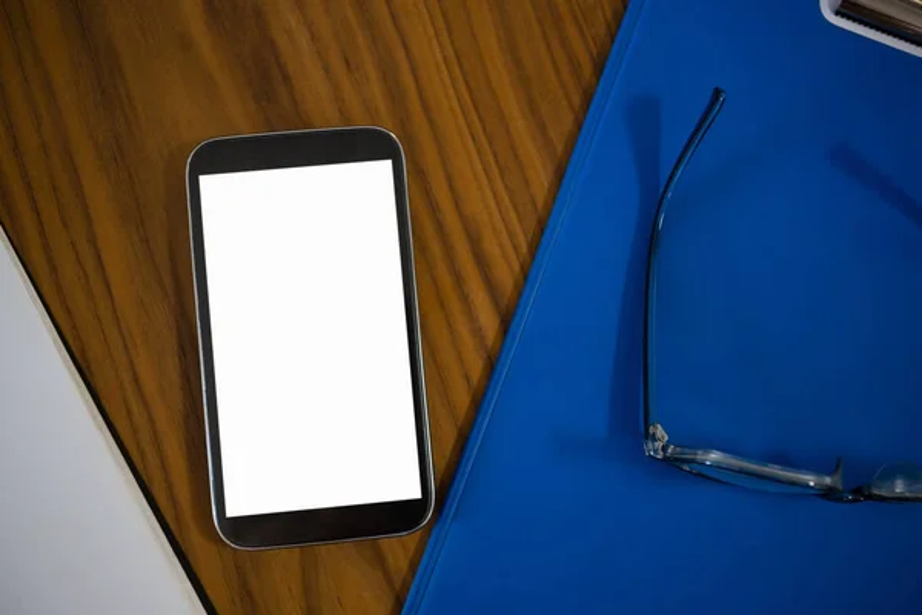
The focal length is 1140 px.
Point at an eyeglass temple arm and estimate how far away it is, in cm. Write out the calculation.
Position in the image: (658, 223)
Endpoints: (646, 429), (716, 88)
Span in pixels = √((716 - 646)² + (429 - 88)²) = 348 px
True span ≈ 12.0 cm
Depth = focal length × true span / span in pixels = 1140 × 12.0 / 348 = 39.3 cm
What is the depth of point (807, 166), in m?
0.41
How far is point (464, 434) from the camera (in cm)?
38.9
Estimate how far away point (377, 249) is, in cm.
38.5
